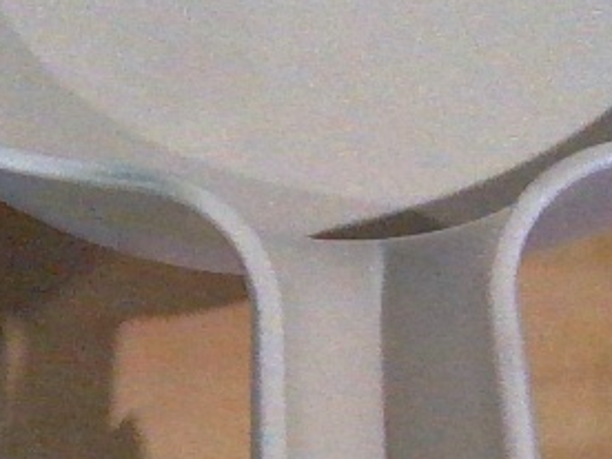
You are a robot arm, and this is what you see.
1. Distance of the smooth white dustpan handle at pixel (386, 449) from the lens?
Approx. 10.0 cm.
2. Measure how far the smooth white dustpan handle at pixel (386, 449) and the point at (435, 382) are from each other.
Approx. 1.0 cm.
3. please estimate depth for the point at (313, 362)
Approx. 10.4 cm.
